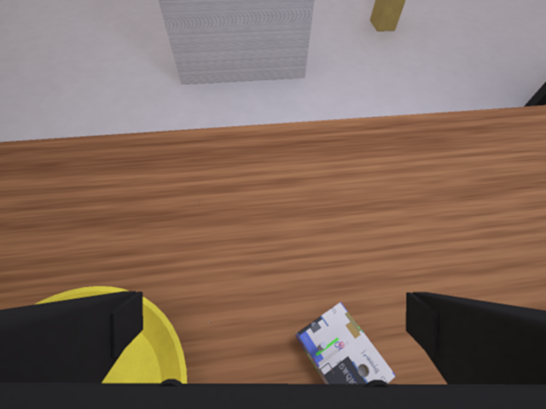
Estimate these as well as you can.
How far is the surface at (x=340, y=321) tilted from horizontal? 0 degrees
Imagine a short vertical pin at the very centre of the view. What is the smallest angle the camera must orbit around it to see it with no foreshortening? 56 degrees
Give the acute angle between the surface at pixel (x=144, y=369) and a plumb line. 90 degrees
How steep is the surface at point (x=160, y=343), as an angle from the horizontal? 38 degrees
